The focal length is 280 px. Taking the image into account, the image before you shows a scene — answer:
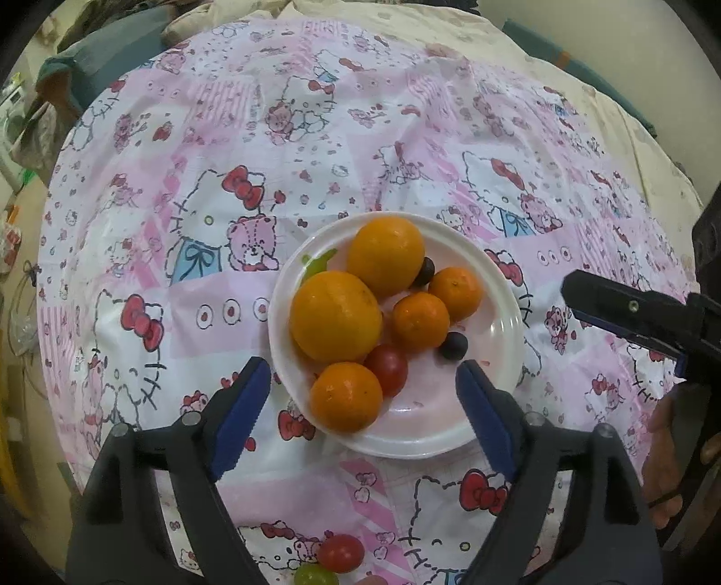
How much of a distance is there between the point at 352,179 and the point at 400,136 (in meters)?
0.097

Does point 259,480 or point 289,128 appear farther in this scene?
point 289,128

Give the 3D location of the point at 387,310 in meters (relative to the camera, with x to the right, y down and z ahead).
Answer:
(0.020, 0.017, 0.221)

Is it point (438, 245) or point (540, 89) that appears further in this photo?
point (540, 89)

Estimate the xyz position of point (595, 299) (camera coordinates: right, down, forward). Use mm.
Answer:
(104, 4, 91)

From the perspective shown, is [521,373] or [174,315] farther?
[521,373]

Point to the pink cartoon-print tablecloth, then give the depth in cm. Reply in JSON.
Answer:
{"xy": [180, 315], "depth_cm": 17.7}

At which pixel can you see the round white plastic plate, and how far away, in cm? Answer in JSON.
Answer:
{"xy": [506, 324], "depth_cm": 21.1}

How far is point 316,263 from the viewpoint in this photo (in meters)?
0.213

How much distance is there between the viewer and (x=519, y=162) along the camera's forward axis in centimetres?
32.3

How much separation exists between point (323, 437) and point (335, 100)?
15.17 inches

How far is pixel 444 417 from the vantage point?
18.1 cm

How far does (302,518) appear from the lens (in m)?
0.138

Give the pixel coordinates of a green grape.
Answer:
(315,575)

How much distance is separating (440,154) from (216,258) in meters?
0.285

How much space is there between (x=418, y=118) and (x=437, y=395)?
319 mm

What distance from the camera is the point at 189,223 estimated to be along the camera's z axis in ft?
0.686

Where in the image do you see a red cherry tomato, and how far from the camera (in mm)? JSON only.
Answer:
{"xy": [387, 368], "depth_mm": 180}

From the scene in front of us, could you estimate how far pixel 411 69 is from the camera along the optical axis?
335 mm

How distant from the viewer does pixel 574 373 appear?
0.217m

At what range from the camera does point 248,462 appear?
148mm
